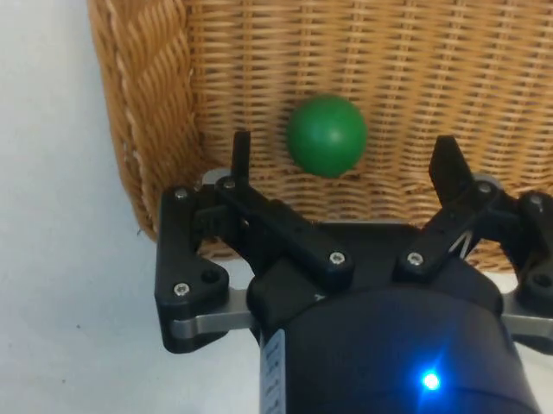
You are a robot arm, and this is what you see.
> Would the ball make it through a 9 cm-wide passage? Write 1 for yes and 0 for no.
1
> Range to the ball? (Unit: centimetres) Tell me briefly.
Roughly 27.1 cm.
